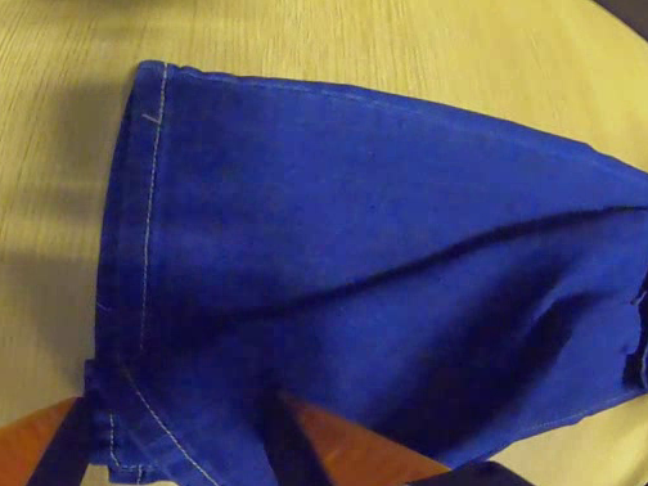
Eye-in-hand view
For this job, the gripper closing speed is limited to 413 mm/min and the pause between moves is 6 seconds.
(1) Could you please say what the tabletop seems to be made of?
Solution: It seems to be made of light-coloured wood or a wood-grain material.
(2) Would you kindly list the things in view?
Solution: A blue garment, a light wooden table and the orange and dark tips of a gripper are in view.
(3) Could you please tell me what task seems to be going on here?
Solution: Folding a garment
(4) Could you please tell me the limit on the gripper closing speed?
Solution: The gripper closing speed is limited to 413 mm/min.
(5) How far is pixel <59, 210> from where the picture was taken? Answer in a sentence.
Solution: I'd say 5.5 inches.
(6) is pixel <475, 23> more distant from the lens than pixel <282, 165>
Yes or no?
Solution: Yes.
(7) Which is farther away in this picture, the jeans near <361, 264> or pixel <478, 125>? Tell me briefly.
Solution: Pixel <478, 125>, I'd say.
